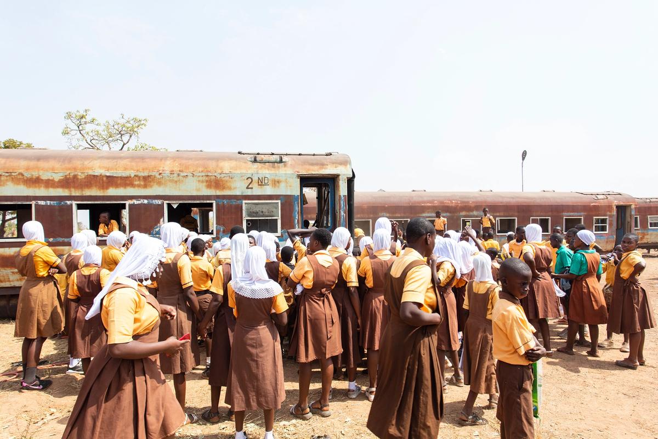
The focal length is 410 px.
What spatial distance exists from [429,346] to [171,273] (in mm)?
2662

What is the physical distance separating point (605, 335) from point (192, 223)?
833 centimetres

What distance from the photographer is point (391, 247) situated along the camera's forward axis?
5.82 meters

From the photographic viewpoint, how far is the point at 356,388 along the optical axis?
4.80m

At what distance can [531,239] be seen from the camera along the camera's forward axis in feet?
21.6

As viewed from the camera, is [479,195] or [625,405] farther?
[479,195]

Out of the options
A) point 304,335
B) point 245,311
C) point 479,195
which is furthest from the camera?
point 479,195

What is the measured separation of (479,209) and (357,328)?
1256 cm

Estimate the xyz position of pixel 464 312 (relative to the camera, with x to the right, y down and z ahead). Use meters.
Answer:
(1.74, 1.20, 5.33)

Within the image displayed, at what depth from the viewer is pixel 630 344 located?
18.5 feet

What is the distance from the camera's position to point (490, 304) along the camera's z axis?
3.95 m

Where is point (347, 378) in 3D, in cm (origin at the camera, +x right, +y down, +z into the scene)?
(24, 200, 521)

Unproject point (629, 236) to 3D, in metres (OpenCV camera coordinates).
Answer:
(4.15, 0.24, 5.71)

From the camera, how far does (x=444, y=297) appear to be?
4816mm

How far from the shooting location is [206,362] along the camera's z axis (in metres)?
5.73

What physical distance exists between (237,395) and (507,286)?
7.55 feet

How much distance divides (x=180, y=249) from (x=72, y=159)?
5451 mm

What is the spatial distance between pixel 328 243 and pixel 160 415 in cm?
238

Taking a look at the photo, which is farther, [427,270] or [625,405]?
[625,405]

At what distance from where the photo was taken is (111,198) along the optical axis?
832 cm

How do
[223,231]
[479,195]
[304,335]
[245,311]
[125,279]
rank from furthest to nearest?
[479,195], [223,231], [304,335], [245,311], [125,279]

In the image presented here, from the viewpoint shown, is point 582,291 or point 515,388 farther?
point 582,291

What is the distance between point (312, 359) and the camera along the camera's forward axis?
162 inches
